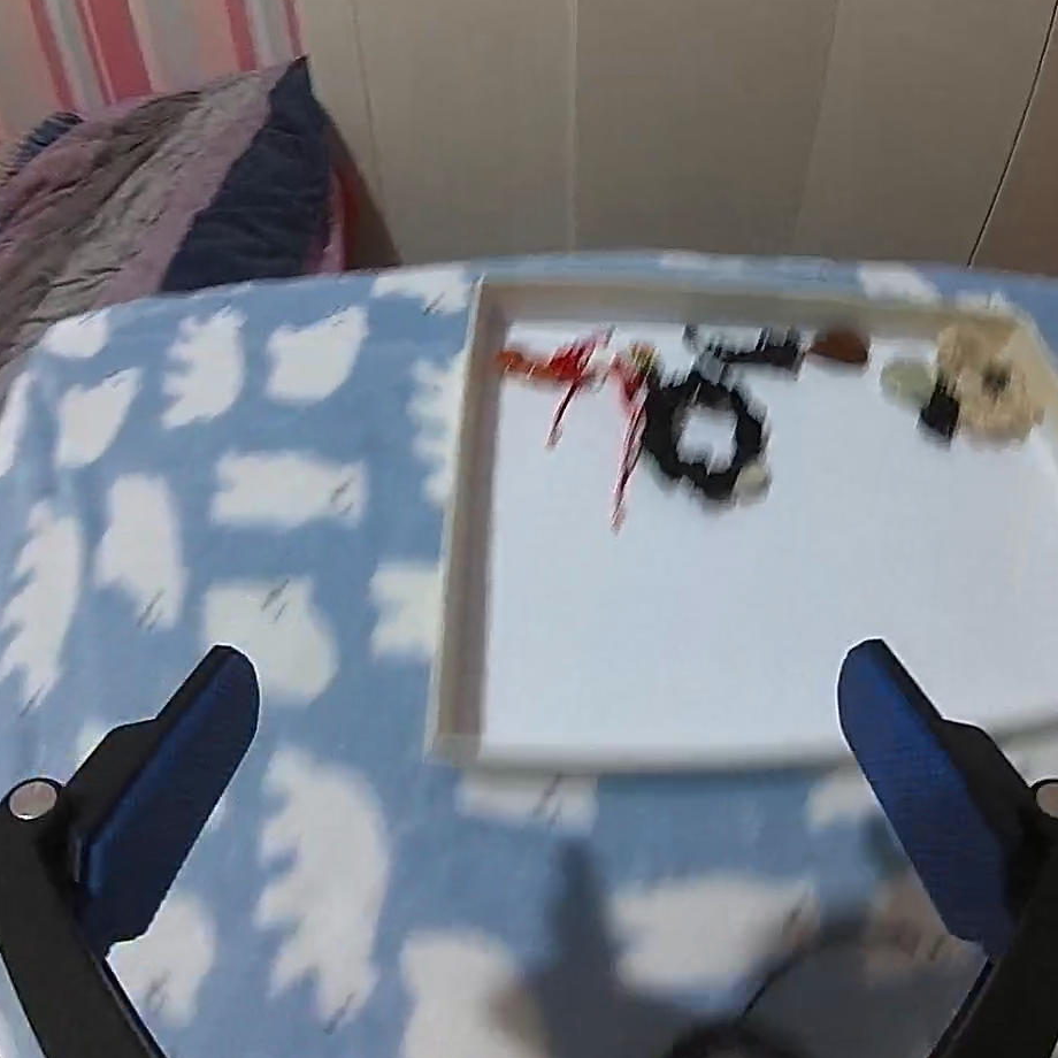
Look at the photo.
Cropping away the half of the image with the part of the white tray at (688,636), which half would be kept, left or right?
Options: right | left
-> left
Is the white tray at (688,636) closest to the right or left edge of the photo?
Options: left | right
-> right
